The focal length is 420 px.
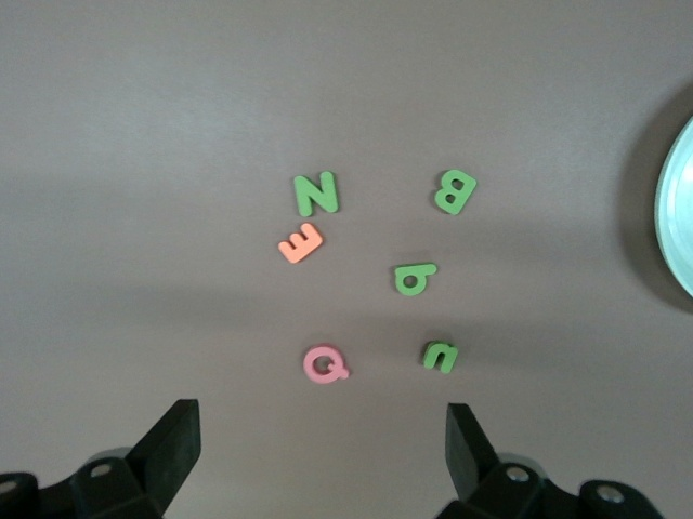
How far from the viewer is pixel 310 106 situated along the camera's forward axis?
1.040ft

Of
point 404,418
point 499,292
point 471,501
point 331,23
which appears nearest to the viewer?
point 471,501

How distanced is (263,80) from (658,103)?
29.5cm

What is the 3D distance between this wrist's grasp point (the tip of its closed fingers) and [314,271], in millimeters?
188

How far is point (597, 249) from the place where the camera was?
1.090ft

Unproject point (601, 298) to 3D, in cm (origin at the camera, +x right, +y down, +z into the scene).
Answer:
(20.5, 2.9, 34.0)

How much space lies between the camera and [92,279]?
35.1 cm

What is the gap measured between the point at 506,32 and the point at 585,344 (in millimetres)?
254

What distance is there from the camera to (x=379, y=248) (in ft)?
1.107

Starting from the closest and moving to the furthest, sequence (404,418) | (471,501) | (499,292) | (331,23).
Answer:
(471,501) < (331,23) < (499,292) < (404,418)

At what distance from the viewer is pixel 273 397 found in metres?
0.367

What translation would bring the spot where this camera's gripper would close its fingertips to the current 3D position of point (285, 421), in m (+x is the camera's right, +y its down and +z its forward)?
(-0.047, 0.077, 0.207)

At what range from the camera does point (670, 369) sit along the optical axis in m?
0.351

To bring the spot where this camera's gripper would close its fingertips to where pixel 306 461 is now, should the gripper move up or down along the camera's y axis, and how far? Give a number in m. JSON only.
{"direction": "down", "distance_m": 0.117}

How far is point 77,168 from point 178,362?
0.179 meters

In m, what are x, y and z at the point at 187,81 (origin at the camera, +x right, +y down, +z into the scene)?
(-0.123, -0.139, 0.316)

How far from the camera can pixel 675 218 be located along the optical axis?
0.314m

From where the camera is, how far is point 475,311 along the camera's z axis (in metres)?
0.346

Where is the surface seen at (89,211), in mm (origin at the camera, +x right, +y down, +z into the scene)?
(-212, -43, 339)

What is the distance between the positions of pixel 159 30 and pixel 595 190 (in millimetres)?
352

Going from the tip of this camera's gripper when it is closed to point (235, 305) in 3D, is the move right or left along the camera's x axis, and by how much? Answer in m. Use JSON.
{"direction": "left", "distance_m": 0.085}

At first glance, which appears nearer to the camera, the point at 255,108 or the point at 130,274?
the point at 255,108

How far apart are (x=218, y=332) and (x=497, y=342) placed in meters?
0.236

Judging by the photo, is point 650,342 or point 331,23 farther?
point 650,342

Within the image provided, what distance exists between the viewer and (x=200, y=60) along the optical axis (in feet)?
1.026

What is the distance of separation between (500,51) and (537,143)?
0.073 meters

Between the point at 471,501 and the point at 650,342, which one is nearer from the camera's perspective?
the point at 471,501
